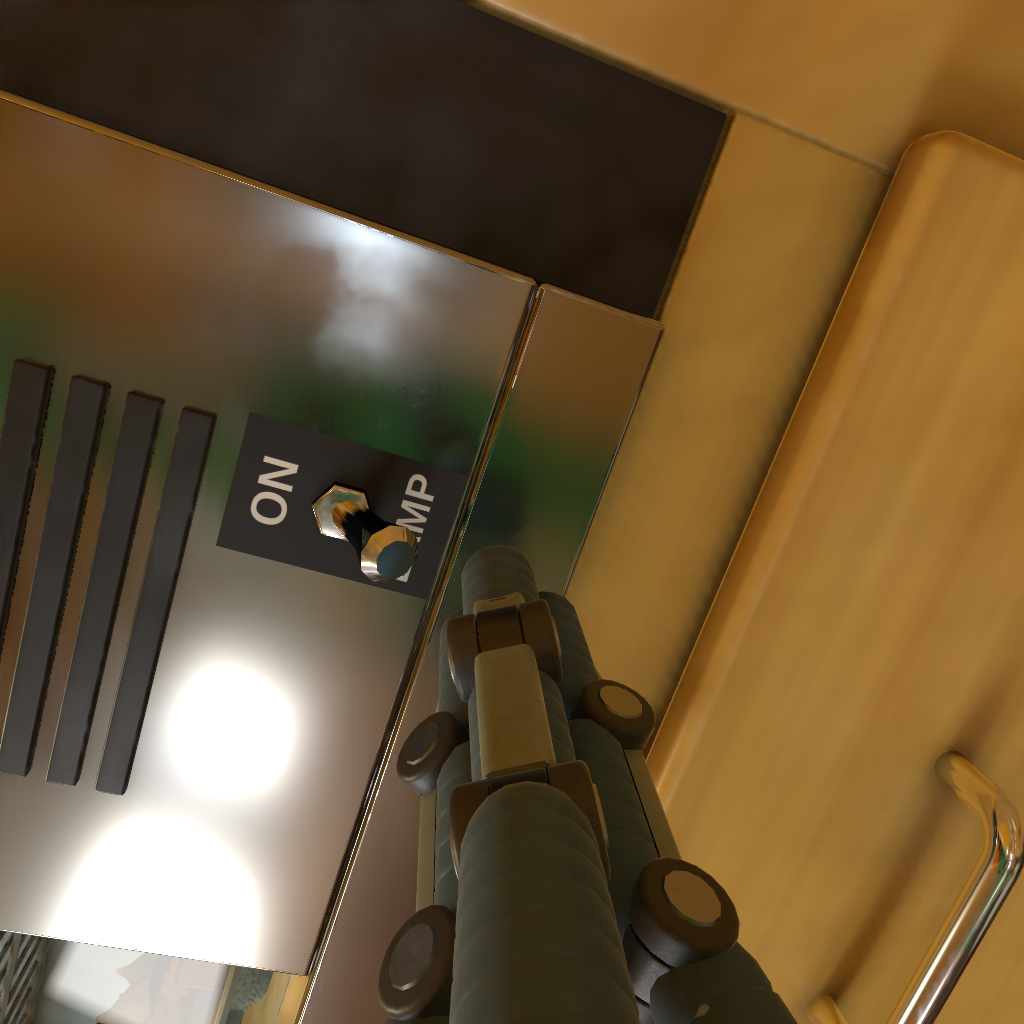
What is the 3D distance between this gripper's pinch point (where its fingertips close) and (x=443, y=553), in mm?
47

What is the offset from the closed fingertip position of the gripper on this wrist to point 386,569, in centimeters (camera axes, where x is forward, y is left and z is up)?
(1.1, 2.8, 1.3)

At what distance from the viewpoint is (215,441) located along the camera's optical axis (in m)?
0.20

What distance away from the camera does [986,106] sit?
21.1 cm

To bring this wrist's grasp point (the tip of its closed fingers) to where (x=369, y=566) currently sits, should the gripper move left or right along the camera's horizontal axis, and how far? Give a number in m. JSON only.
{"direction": "left", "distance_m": 0.032}

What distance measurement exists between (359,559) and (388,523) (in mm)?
11

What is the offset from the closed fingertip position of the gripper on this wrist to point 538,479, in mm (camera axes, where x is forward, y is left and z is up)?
(38, -8, 35)

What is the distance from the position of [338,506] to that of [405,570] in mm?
28

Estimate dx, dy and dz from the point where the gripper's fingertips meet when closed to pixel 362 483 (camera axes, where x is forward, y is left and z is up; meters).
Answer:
(0.032, 0.037, 0.033)

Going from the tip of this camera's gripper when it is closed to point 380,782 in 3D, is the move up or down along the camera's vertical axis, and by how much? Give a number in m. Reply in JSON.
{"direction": "down", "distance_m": 0.052}

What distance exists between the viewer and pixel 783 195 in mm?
211

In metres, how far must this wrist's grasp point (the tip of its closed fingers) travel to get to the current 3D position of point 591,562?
0.07

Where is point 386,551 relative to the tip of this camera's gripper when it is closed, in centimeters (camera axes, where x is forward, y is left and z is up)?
(0.9, 2.8, 1.7)

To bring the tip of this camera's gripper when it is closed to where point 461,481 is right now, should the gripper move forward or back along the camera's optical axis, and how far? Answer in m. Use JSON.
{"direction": "forward", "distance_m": 0.035}

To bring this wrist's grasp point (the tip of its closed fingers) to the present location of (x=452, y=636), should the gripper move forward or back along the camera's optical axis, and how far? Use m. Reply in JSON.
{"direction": "back", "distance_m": 0.039}

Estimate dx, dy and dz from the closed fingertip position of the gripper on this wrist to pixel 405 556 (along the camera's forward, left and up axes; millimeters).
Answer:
(13, 24, 16)

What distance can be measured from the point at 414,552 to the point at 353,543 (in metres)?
0.02

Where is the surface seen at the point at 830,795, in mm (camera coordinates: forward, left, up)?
(245, -96, -86)

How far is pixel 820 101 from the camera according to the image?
0.20 meters

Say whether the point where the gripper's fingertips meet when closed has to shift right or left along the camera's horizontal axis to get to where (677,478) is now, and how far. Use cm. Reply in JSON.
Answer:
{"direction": "right", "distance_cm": 4.8}
